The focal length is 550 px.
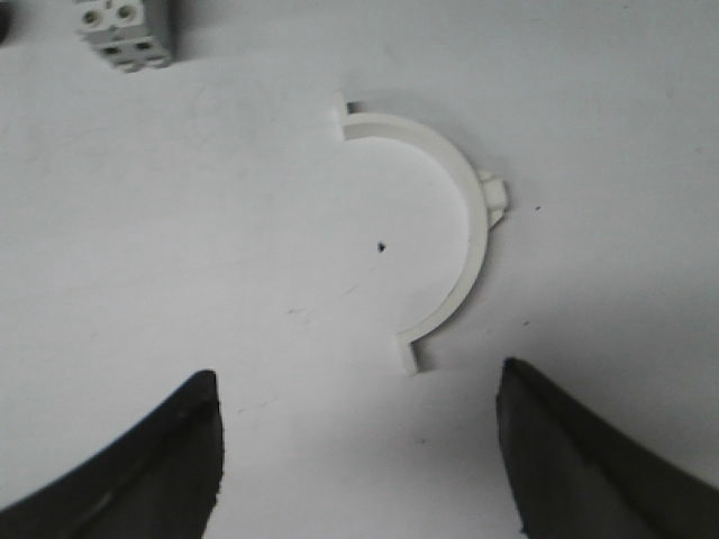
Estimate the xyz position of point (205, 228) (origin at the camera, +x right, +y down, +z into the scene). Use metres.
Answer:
(-0.085, -0.016, 0.311)

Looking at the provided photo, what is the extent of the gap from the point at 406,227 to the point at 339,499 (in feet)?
0.479

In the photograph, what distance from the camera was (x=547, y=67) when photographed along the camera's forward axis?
12.32 inches

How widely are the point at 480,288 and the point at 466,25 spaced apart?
151 millimetres

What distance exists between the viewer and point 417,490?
0.284 meters

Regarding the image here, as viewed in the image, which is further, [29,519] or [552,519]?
[552,519]

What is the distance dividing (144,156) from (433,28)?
0.596 feet

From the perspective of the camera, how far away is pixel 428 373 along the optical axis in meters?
0.292

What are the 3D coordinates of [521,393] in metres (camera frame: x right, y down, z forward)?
(0.030, 0.025, 0.100)

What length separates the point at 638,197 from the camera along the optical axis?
0.981 feet

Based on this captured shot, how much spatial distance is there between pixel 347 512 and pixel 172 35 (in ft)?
0.936

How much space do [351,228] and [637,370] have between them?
0.543ft

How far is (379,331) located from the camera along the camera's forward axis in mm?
296

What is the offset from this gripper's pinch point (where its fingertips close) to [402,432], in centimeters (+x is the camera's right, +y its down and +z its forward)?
(2.1, 6.0, 17.2)

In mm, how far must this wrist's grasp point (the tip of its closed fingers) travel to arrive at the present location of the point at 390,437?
183

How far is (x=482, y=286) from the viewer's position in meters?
0.297

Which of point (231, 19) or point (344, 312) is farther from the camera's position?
point (231, 19)

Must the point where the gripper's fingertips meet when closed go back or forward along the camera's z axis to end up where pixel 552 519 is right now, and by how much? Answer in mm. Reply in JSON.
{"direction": "back", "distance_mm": 26}

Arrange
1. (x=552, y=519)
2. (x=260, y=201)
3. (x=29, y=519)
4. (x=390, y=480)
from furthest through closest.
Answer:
(x=260, y=201) → (x=390, y=480) → (x=552, y=519) → (x=29, y=519)

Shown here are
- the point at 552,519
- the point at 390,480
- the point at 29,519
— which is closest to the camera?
the point at 29,519

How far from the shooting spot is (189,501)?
0.093m

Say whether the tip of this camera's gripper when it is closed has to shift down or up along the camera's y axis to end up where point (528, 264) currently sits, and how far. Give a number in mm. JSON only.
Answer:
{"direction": "up", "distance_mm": 28}

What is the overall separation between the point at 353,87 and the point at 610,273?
0.571 feet

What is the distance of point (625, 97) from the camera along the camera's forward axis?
12.12 inches

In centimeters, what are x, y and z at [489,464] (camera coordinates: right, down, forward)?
(6.8, 10.6, 28.4)

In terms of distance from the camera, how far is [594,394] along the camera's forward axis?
0.936ft

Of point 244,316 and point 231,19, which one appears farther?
point 231,19
